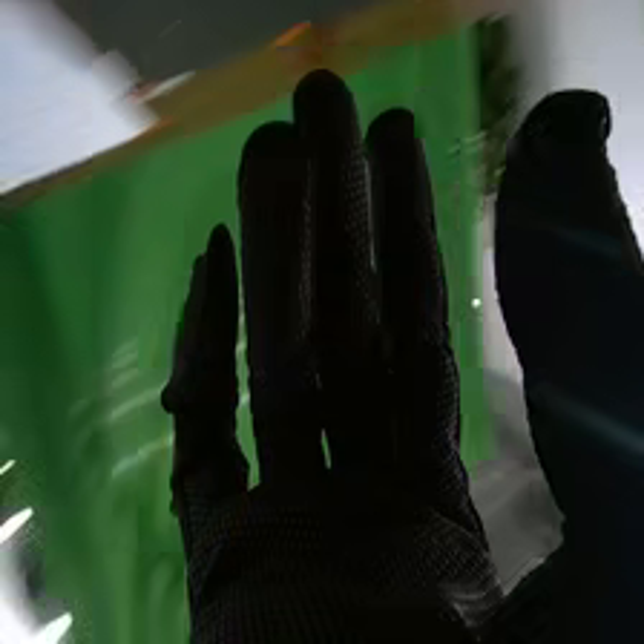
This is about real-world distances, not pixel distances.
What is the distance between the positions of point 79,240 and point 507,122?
9.003 ft

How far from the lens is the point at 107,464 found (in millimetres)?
1193

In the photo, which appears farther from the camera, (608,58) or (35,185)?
(608,58)

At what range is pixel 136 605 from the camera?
125.5 centimetres

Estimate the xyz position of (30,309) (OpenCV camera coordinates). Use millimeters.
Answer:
(-1003, -20, 1095)

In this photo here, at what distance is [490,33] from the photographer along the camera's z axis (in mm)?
2310

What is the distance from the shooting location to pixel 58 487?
1147mm

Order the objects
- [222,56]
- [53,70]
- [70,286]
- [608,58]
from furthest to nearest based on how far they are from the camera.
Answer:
[608,58] → [70,286] → [222,56] → [53,70]

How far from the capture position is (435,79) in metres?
1.332

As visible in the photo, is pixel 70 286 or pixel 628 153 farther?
pixel 628 153

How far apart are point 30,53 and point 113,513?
1319mm

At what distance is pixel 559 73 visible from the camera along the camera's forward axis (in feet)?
7.647

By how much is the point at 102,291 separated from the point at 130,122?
3.534 ft

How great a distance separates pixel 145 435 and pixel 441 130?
137.1 centimetres

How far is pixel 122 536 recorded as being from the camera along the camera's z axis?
1225 millimetres

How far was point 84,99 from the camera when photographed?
221mm

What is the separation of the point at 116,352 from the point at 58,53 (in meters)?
1.192

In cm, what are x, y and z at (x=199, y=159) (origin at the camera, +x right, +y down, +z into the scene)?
(-46.8, -33.7, 121.0)

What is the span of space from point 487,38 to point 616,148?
1.100 metres

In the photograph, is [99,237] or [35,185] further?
[99,237]

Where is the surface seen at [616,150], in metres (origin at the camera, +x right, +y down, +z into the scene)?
(2.182, -0.710, 2.410)

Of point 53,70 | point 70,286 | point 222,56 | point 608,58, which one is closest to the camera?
point 53,70

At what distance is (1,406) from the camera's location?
1.082m
